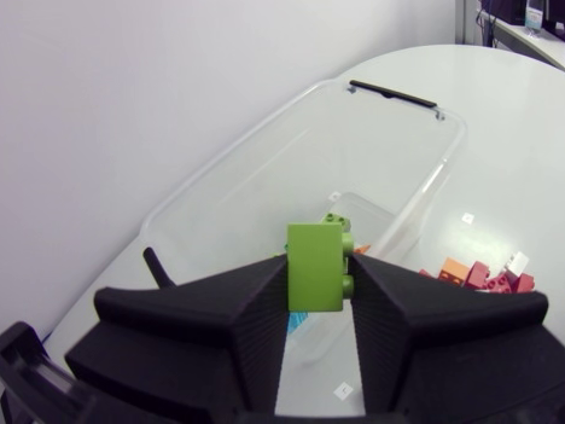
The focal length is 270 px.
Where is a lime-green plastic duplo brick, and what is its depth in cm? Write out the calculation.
Location: (313, 257)
Edges: (319, 222), (319, 312)
Size in pixels = 312 - 222 = 90 px
Real size ~ 3.3 cm
Distance = focal length * real size / size in pixels = 270 * 3.3 / 90 = 9.9 cm
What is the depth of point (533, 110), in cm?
47.4
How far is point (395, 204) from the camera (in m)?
0.395
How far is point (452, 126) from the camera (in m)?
0.239
